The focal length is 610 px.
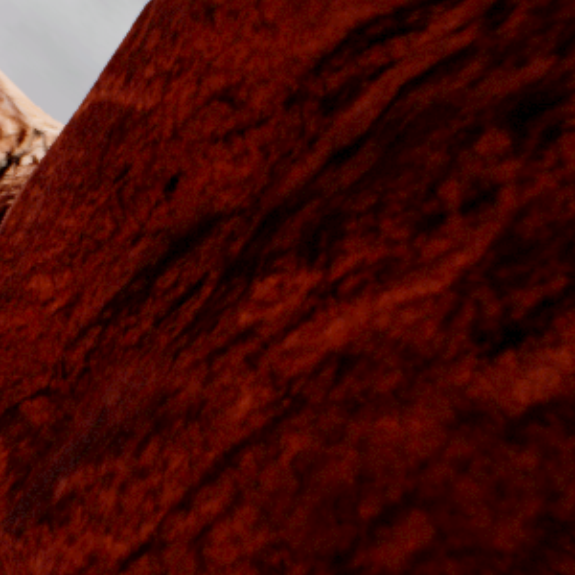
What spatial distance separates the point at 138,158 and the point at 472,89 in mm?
1708

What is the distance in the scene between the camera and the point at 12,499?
331 centimetres

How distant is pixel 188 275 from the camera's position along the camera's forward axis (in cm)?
291

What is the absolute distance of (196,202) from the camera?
10.0 feet

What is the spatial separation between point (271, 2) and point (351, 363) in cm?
179

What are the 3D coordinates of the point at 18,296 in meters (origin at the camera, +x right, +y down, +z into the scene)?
(-1.81, 0.05, 3.89)

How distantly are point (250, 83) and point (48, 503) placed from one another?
2240mm

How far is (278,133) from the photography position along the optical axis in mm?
2890

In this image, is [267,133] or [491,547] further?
[267,133]

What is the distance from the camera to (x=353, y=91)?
2.69 metres

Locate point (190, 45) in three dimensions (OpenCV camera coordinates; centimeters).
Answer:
(-52, -127, 313)

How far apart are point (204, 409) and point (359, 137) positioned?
4.22 ft

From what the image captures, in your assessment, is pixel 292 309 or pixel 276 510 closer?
pixel 276 510

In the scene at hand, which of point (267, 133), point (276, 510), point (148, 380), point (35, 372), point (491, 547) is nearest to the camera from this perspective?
point (491, 547)

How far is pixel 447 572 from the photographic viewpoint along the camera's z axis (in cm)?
176

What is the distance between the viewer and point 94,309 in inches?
130

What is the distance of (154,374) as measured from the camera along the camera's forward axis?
2.69 meters

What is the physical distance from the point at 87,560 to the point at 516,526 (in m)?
1.65

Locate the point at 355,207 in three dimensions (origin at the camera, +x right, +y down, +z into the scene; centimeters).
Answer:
(25, -31, 244)

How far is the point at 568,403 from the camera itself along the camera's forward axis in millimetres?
1767

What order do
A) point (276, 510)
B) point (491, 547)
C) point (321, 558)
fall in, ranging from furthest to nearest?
point (276, 510), point (321, 558), point (491, 547)

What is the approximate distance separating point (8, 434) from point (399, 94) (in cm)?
303

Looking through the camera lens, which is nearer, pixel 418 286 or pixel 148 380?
pixel 418 286
